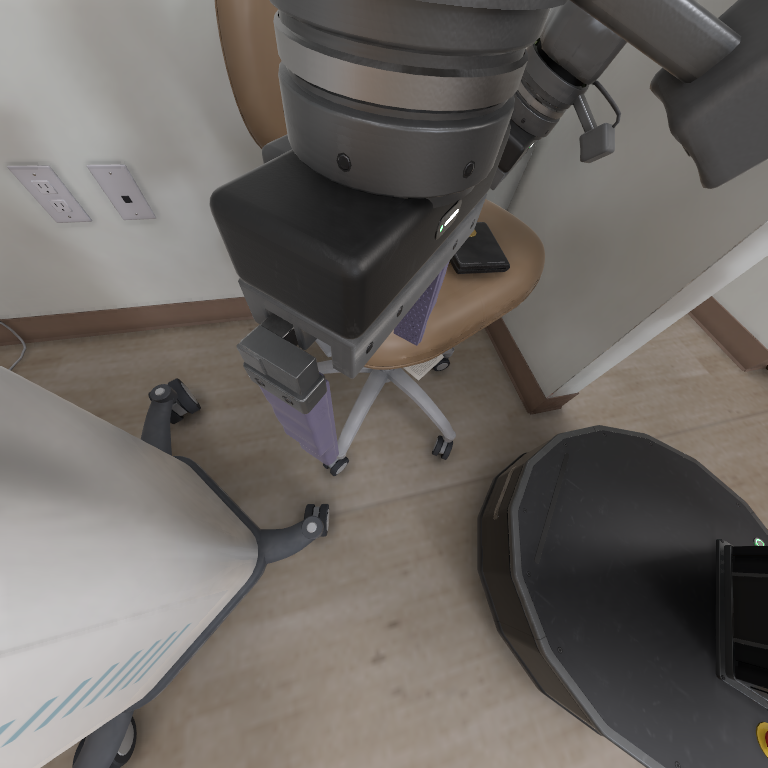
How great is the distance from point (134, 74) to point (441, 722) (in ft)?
4.592

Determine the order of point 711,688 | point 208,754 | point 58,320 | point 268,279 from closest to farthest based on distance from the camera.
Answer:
1. point 268,279
2. point 711,688
3. point 208,754
4. point 58,320

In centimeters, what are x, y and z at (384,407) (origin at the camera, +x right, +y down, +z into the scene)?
(0.2, 7.7, 96.7)

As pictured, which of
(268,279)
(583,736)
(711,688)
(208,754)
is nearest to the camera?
(268,279)

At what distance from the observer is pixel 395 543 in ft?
2.539

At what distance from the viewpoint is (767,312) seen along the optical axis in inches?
43.59

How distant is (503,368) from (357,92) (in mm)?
1121

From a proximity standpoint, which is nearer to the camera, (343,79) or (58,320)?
(343,79)

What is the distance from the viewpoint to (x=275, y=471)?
0.837 m

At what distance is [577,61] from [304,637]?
1003 millimetres

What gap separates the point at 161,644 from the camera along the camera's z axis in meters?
0.402

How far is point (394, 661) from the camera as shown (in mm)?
658

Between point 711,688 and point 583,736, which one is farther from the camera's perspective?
point 583,736

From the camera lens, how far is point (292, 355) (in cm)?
9.5

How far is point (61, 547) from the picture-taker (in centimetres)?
20.2

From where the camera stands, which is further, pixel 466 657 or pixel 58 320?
pixel 58 320

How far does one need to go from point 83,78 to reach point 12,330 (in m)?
0.814

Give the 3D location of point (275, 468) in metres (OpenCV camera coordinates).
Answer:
(-0.308, 0.240, 0.841)

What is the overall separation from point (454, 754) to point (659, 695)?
0.406 metres

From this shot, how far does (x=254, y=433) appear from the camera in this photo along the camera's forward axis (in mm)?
885

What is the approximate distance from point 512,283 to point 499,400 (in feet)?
1.970

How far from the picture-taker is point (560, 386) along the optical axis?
2.817ft

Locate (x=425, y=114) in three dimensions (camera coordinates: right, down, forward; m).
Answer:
(0.009, -0.059, 0.065)
